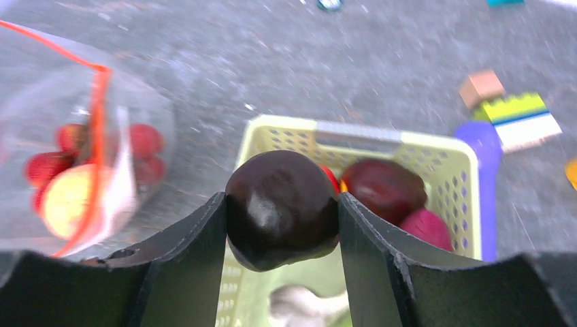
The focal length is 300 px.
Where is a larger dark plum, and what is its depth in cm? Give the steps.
Position in the image: (281, 194)
Edge pixels: (274, 151), (288, 263)
Span in pixels = sqrt((288 - 274)^2 + (263 - 151)^2) = 113 px
True span ≈ 5.2 cm
Depth = focal length * true span / span in pixels = 300 * 5.2 / 113 = 13.8 cm
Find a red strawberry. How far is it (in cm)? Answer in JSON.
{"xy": [47, 163], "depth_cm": 28.7}
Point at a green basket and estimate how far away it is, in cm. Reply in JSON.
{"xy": [437, 157], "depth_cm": 27.1}
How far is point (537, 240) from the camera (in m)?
0.30
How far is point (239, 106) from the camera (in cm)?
39.3
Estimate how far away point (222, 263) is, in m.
0.12
